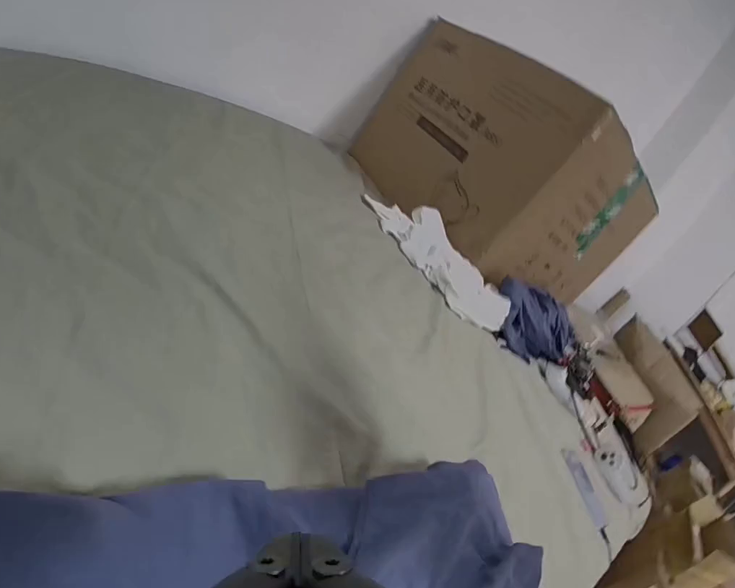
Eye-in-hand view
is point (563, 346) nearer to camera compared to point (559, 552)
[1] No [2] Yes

[1]

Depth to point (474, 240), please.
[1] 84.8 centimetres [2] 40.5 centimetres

[1]

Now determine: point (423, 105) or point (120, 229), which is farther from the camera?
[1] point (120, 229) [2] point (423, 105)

[2]

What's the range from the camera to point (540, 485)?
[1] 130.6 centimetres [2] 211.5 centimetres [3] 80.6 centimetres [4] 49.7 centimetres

[4]

